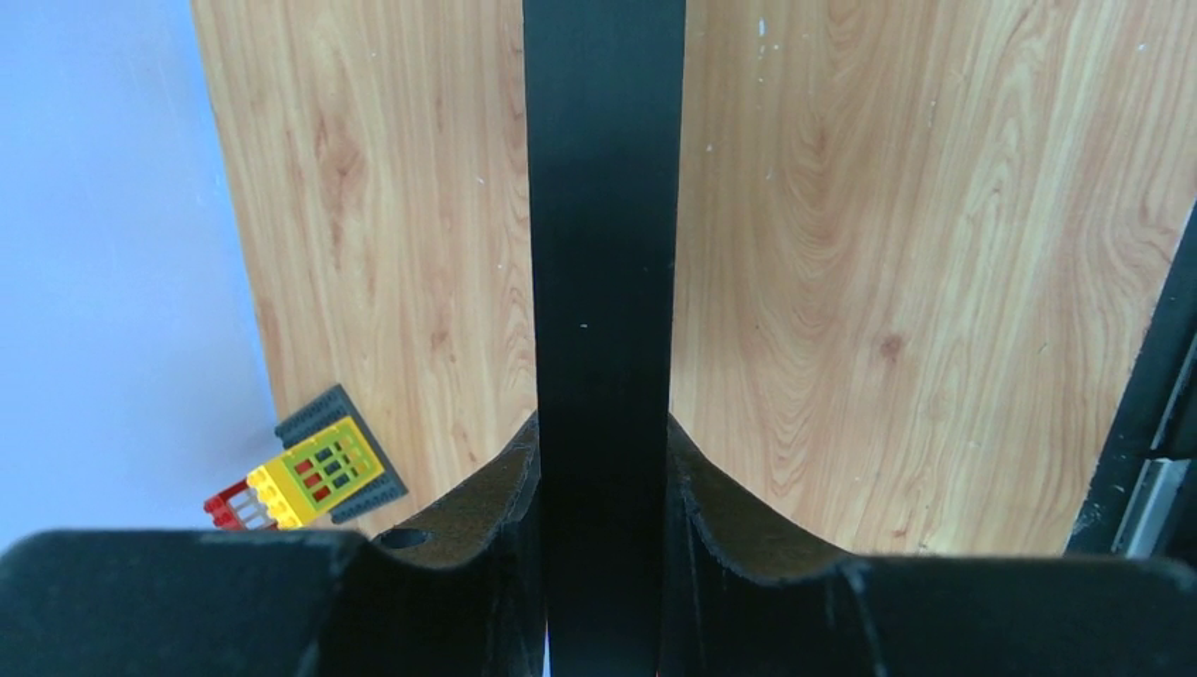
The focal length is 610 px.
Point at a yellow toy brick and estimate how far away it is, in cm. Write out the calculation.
Pixel: (305, 480)
Endpoints: (296, 444), (336, 504)
Size in the image = √((336 - 296)² + (504 - 444)²) = 72 px
True size ≈ 6.4 cm
Depth = focal length · true size / size in the image = 610 · 6.4 / 72 = 54.2 cm
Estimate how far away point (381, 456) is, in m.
0.60
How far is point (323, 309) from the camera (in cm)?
57.2
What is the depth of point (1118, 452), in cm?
33.2
